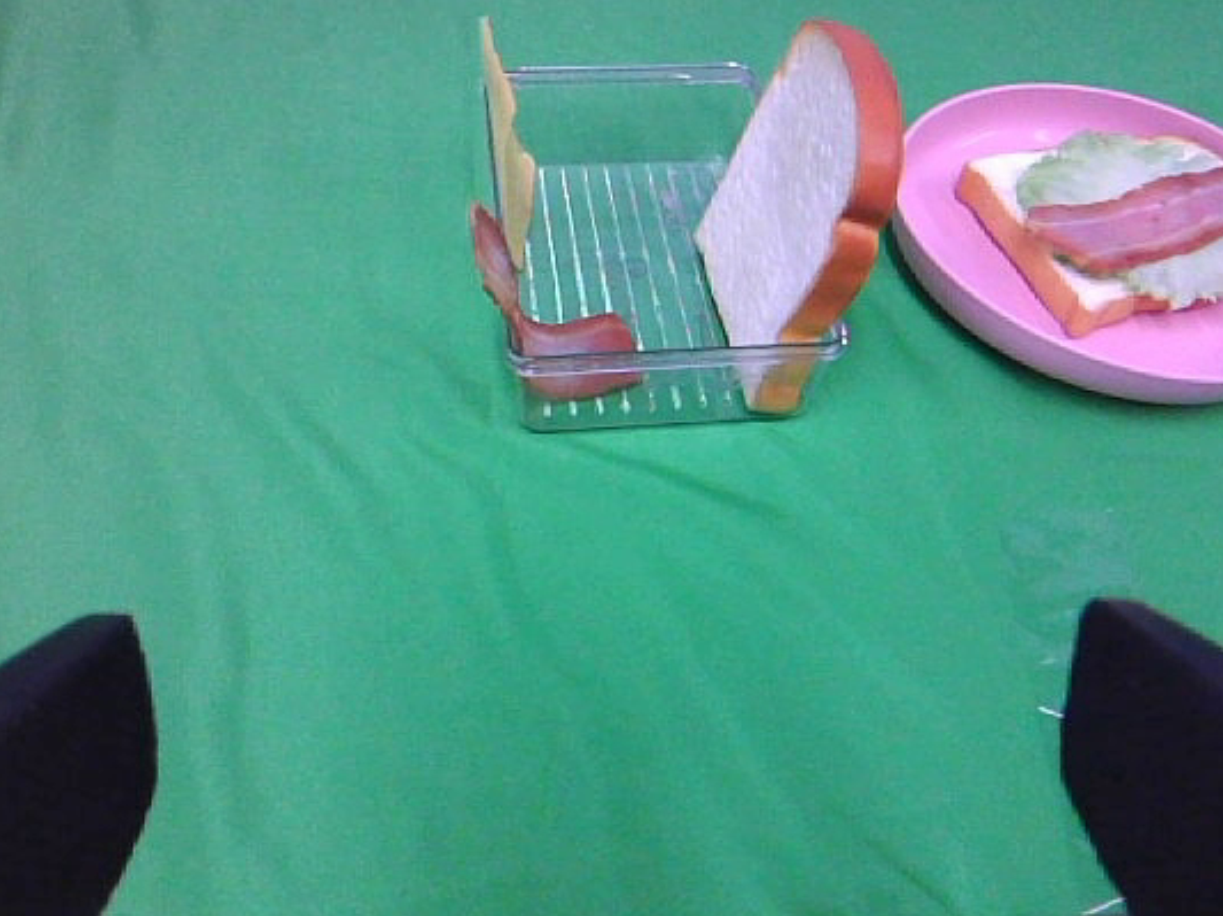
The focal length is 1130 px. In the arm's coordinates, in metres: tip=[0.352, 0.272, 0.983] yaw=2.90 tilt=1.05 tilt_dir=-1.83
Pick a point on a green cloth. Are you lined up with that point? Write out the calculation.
Green cloth: pixel (340, 579)
Where the gripper would land if lowered vertically: below the image
Error right in the image ≈ -0.080 m
Error up in the image ≈ 0.155 m
Image right, in the arm's axes = (cos(yaw), sin(yaw)) = (cos(2.90), sin(2.90)) = (-0.971, 0.239)
Image up, in the arm's axes = (-sin(yaw), cos(yaw)) = (-0.239, -0.971)
Move = error right × image right + error up × image up = -0.080 × (-0.971, 0.239) + 0.155 × (-0.239, -0.971) = (0.041, -0.170) m
Target = tip + move = (0.352, 0.272) + (0.041, -0.170) = (0.393, 0.102) m
Length of the move = √(0.041² + (-0.170)²) = 0.175 m
Lined up (within 0.02 m)? 0.175 ≥ 0.02, so no
